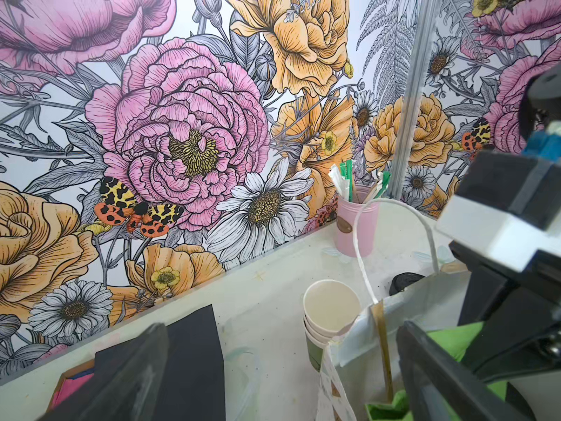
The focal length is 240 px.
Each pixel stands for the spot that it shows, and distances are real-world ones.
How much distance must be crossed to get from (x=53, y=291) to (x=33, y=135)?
0.899 ft

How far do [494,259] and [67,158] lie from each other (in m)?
0.54

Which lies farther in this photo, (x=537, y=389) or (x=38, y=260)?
(x=38, y=260)

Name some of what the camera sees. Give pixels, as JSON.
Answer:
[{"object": "loose black lid", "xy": [404, 283]}]

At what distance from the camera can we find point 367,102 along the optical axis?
0.70 meters

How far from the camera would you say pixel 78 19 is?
336 millimetres

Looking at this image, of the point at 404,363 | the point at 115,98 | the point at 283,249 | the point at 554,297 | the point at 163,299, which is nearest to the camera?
the point at 404,363

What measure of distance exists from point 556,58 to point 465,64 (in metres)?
0.18

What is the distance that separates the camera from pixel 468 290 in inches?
6.36

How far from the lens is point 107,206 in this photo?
1.473ft

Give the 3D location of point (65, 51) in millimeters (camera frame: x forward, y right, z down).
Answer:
(343, -315, -219)

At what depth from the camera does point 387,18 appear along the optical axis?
623 mm

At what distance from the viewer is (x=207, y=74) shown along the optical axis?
451 mm

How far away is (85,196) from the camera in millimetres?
425

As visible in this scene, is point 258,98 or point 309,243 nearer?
point 258,98

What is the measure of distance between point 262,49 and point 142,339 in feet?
1.77

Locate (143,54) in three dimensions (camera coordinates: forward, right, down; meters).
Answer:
(0.390, -0.229, -0.244)

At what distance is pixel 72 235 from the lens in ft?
1.43
